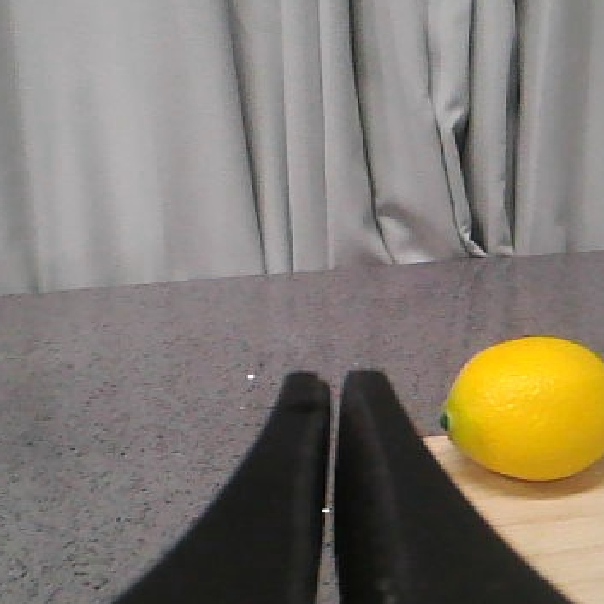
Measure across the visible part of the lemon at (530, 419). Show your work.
Real size: about 6.7 cm
Endpoints: (515, 475), (554, 337)
Size in the image = sqrt((554 - 515)^2 + (475 - 337)^2) = 143 px
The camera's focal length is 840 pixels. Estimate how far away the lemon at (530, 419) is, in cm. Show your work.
Distance = focal length * real size / size in the image = 840 * 6.7 / 143 = 39.4 cm
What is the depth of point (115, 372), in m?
0.579
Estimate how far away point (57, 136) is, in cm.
73.0
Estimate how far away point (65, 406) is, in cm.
53.5
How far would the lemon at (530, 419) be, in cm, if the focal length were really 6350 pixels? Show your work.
Distance = focal length * real size / size in the image = 6350 * 6.7 / 143 = 297.5 cm
